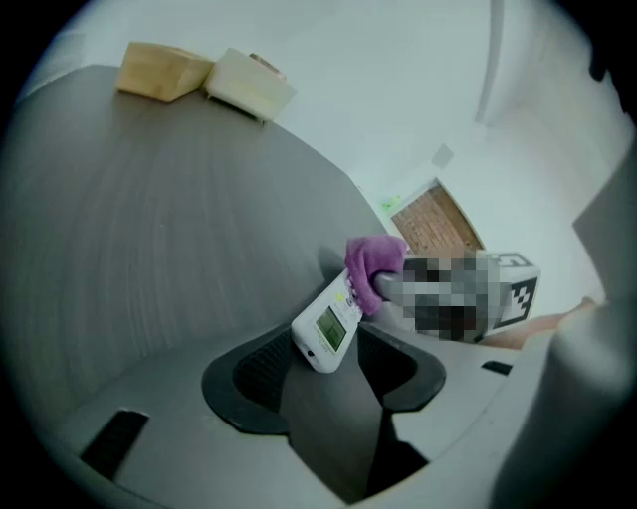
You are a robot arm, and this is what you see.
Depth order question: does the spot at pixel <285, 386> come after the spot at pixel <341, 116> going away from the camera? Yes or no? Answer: no
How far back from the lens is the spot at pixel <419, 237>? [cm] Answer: 151 centimeters
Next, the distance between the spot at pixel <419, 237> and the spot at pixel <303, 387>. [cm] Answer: 183 centimeters
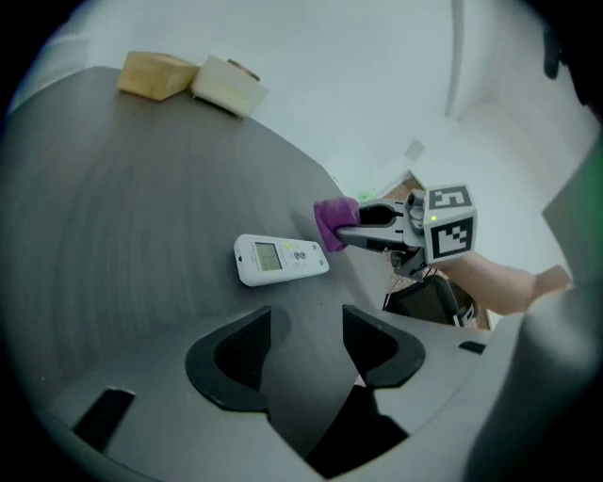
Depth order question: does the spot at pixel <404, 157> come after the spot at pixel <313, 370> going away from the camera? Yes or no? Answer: yes
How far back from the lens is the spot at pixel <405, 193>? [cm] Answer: 143 centimeters
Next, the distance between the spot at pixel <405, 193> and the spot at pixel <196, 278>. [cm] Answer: 194 centimeters
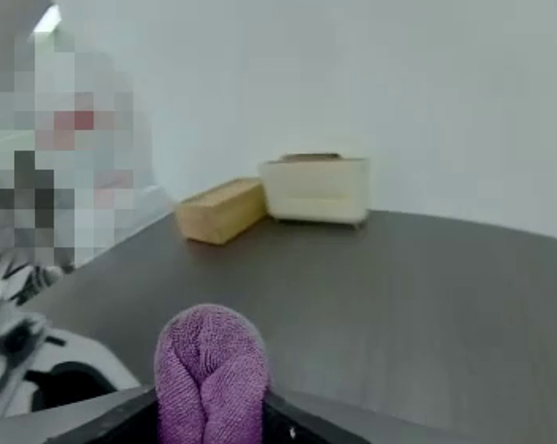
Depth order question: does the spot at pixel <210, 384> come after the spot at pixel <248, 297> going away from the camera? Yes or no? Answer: no
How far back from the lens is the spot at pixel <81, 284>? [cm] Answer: 35 centimeters
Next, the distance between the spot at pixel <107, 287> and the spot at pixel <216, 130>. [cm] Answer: 49 centimeters
